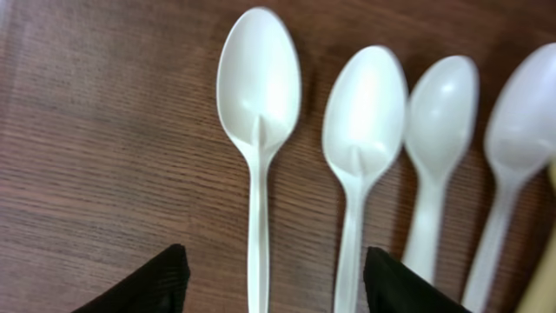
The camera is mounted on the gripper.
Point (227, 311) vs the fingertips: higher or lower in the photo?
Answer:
In the photo, point (227, 311) appears lower than the fingertips.
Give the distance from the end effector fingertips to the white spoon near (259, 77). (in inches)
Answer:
Distance is 3.0 inches.
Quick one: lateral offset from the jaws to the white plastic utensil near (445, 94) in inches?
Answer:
3.0 inches to the right, approximately.
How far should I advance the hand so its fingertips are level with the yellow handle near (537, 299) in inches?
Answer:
1.3 inches or so.
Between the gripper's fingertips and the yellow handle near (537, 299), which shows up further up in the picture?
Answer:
The gripper's fingertips are further up in the picture.
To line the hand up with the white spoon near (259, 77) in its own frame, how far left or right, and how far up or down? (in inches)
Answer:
To line the gripper up with the white spoon near (259, 77) in its own frame, it should move 0.3 inches to the left and 2.0 inches up.
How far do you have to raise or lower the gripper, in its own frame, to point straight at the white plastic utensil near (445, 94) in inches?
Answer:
A correction of 1.7 inches up.
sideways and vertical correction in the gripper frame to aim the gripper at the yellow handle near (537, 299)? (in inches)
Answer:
It's 5.5 inches to the right and 2.4 inches down.
